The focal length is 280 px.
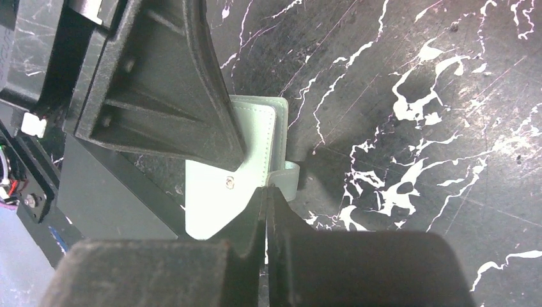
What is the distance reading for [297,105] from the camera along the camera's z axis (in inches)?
7.10

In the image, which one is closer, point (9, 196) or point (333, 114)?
point (333, 114)

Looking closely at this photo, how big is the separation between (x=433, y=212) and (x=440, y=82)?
7.1 cm

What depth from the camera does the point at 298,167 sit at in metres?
0.185

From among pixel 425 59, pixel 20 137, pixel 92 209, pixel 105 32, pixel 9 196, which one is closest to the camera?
pixel 105 32

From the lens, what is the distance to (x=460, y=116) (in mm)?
141

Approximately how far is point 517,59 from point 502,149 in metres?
0.043

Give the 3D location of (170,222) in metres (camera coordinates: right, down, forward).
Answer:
(-0.084, 0.055, 0.230)

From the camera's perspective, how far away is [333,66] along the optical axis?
165mm

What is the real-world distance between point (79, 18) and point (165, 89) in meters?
0.039

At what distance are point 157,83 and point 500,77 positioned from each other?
16.0 cm

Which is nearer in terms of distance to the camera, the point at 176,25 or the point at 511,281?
the point at 176,25

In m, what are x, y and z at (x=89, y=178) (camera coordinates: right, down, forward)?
(-0.175, 0.021, 0.265)

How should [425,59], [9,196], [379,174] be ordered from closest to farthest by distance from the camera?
[425,59] → [379,174] → [9,196]

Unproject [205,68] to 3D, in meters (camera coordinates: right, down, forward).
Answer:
(-0.028, -0.037, 0.117)

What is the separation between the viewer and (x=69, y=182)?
0.284 m

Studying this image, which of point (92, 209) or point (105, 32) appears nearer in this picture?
point (105, 32)

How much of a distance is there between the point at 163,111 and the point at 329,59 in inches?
3.92

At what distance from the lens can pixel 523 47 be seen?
0.125m

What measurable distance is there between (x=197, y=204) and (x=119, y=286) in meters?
0.158

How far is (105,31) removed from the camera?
0.095m

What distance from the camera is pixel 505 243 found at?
143 mm

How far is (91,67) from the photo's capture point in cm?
10.1
